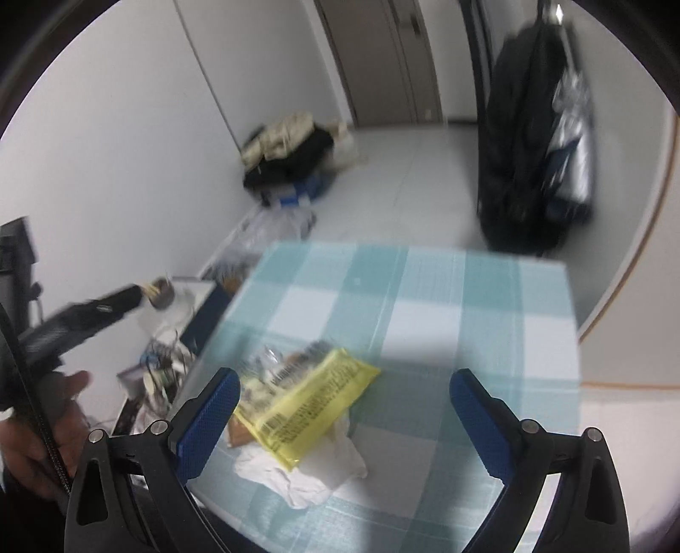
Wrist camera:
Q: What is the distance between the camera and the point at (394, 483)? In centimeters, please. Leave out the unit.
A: 17.2
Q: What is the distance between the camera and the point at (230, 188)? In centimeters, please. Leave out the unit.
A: 111.7
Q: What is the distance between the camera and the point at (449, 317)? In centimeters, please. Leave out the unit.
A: 25.2
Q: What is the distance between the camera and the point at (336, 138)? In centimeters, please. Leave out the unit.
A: 132.5
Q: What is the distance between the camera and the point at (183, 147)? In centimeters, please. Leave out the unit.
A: 82.9
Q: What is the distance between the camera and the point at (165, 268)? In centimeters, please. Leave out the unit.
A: 87.1
